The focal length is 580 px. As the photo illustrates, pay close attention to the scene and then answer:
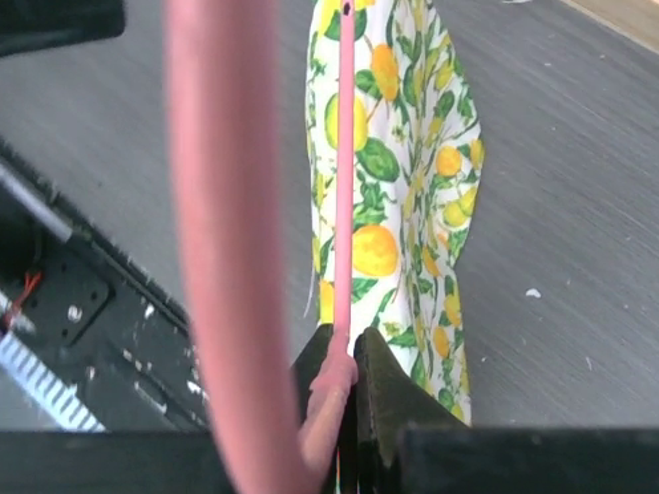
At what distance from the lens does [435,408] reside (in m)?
0.09

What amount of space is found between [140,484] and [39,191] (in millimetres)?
566

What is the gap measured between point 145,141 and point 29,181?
0.391 feet

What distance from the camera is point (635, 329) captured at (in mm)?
411

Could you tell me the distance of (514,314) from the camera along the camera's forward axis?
0.43 metres

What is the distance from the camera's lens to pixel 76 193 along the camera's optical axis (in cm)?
52.5

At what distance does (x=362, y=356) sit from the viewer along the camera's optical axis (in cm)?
11.6

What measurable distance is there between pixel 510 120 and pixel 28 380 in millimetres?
460

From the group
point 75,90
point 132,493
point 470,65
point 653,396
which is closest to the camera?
point 132,493

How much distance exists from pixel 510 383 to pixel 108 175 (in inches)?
15.11

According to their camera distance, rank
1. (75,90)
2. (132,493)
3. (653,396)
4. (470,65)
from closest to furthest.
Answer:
1. (132,493)
2. (653,396)
3. (470,65)
4. (75,90)

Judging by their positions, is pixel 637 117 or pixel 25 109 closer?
pixel 637 117

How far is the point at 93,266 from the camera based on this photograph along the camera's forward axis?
19.85 inches

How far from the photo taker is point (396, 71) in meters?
0.24

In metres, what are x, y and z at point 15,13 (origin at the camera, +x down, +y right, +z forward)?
(-0.066, -0.088, 0.167)

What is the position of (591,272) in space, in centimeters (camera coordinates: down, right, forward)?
(2.0, 19.9, 42.4)

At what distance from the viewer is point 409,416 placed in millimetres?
84

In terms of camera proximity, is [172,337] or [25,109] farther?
[25,109]

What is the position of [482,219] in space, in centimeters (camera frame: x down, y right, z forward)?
(-2.1, 12.1, 44.7)

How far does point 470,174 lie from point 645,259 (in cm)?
14.5

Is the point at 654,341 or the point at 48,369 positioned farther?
the point at 48,369

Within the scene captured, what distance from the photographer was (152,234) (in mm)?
503

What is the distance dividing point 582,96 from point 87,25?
38.8 cm
